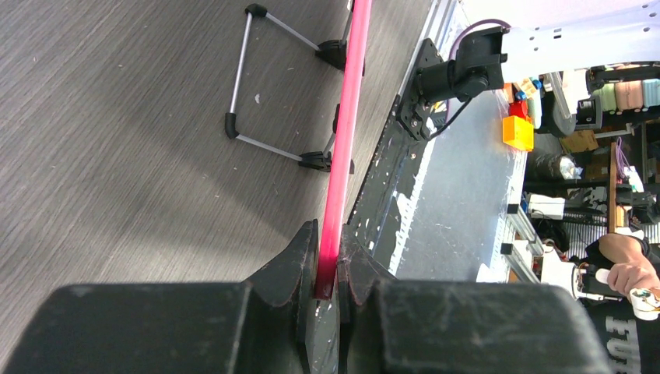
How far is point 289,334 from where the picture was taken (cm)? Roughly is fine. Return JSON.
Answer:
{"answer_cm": 7}
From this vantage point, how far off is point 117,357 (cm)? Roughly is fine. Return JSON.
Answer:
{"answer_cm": 3}
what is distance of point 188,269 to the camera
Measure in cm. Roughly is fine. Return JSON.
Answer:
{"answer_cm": 31}
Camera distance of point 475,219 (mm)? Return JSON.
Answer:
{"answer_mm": 737}
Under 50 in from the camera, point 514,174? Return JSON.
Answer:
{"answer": true}
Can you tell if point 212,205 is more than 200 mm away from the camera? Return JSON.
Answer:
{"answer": true}
